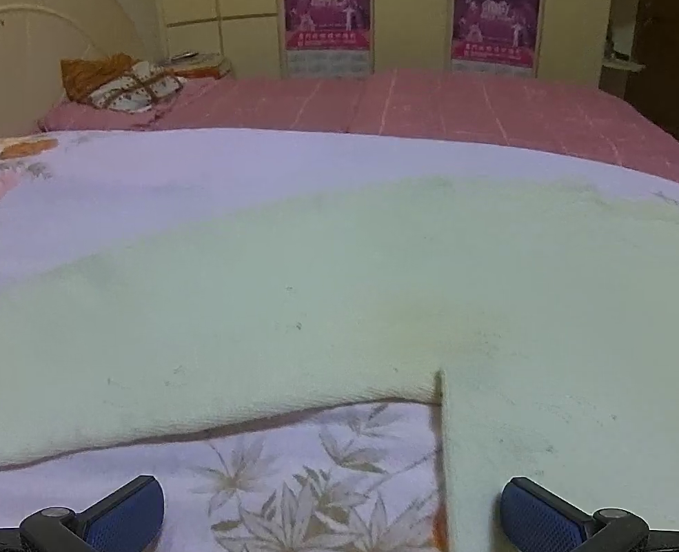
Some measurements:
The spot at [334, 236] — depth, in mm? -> 253 mm
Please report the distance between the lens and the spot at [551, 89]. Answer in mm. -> 1771 mm
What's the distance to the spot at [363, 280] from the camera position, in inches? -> 8.8 in
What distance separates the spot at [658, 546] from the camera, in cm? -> 7.6 cm
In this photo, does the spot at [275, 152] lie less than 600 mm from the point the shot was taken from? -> yes
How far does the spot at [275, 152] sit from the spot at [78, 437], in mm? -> 239 mm
